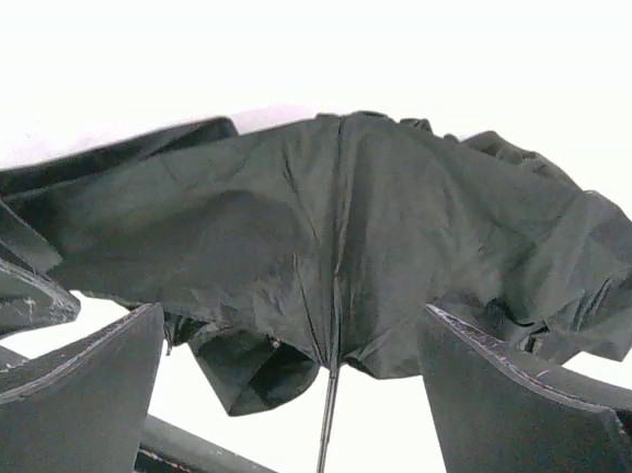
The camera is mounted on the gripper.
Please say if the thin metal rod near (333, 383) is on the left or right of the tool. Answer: right
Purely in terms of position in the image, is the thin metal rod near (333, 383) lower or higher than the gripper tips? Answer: lower
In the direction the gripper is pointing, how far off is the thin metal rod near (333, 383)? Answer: about 4.8 centimeters
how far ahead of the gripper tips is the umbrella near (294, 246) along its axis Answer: about 9.4 centimeters
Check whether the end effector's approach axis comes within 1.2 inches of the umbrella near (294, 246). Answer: no
